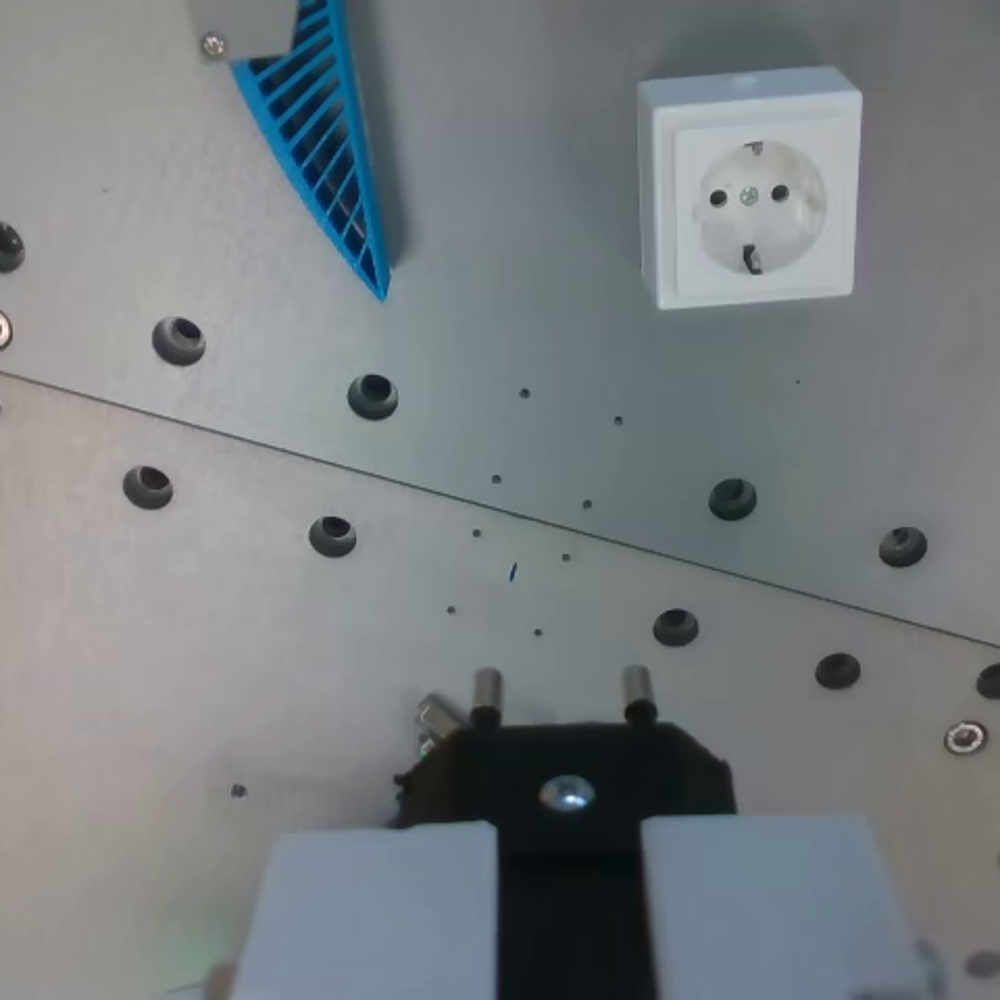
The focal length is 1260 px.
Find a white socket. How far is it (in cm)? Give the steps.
Location: (748, 155)
Edge pixels: (748, 73), (755, 300)
Span in pixels = sqrt((755 - 748)^2 + (300 - 73)^2) = 227 px
True span ≈ 7.0 cm
Depth = focal length * true span / span in pixels = 1260 * 7.0 / 227 = 38.9 cm
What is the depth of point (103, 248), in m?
0.436
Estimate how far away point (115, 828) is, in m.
0.554
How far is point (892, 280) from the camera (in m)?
0.440
